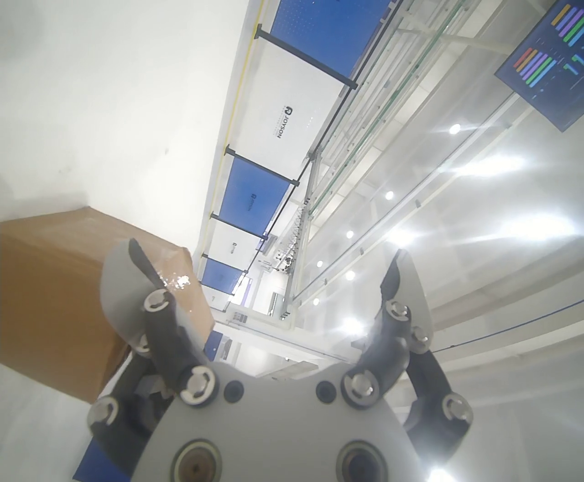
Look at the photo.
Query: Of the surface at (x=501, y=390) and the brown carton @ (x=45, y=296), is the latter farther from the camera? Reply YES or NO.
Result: NO
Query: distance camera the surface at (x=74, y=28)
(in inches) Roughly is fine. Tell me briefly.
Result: Roughly 4 inches from the viewpoint.
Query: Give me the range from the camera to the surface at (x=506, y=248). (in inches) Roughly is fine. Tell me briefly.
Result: Maybe 140 inches.
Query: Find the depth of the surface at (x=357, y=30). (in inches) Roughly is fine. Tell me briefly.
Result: Maybe 80 inches.
